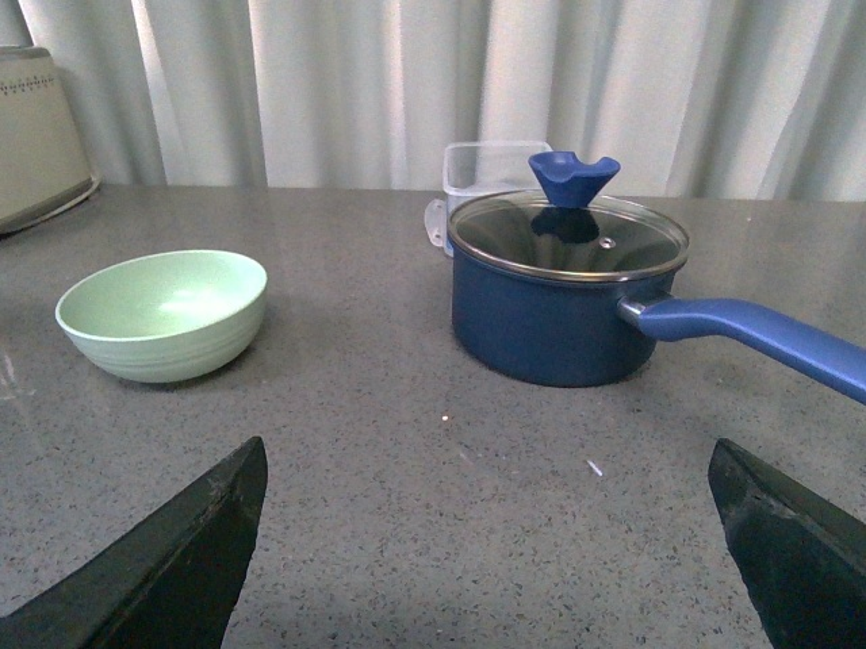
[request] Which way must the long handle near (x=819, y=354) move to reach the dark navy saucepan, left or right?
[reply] Left
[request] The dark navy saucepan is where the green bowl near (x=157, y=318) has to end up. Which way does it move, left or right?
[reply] Right
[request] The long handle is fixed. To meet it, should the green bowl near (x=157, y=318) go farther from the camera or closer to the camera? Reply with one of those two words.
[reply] Closer
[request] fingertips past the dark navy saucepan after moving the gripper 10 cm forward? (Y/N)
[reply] N
